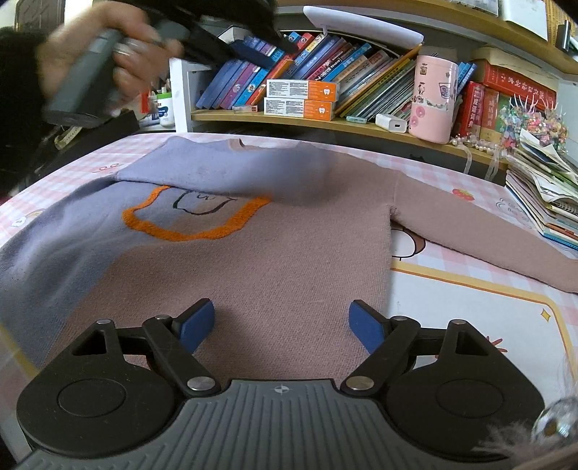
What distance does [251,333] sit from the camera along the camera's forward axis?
0.148 meters

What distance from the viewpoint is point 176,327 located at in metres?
0.092

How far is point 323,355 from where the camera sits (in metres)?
0.137

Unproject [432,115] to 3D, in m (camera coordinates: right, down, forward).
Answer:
(0.276, -0.225, 0.391)

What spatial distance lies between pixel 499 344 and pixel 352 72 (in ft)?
1.775

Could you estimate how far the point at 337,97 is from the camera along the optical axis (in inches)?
18.76

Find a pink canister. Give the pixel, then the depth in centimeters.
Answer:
(435, 98), 37.0 centimeters

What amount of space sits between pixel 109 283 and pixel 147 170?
226 millimetres

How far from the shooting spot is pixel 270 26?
17.7cm

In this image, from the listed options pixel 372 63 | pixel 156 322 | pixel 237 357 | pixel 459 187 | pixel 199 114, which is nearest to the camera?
pixel 156 322

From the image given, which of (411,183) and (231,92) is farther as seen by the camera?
(231,92)

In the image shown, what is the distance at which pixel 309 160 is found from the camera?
1.130ft

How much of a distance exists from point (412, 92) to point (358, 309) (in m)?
0.519

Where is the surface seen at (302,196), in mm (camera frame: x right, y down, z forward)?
(25, -47, 282)

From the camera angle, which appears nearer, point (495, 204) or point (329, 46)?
point (495, 204)

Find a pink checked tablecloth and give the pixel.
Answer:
(470, 318)

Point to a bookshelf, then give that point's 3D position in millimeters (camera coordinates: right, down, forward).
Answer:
(325, 123), at (92, -231, 494)

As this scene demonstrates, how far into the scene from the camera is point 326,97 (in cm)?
47.4

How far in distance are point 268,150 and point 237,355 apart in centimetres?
32.0

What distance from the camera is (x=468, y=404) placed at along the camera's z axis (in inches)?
1.64
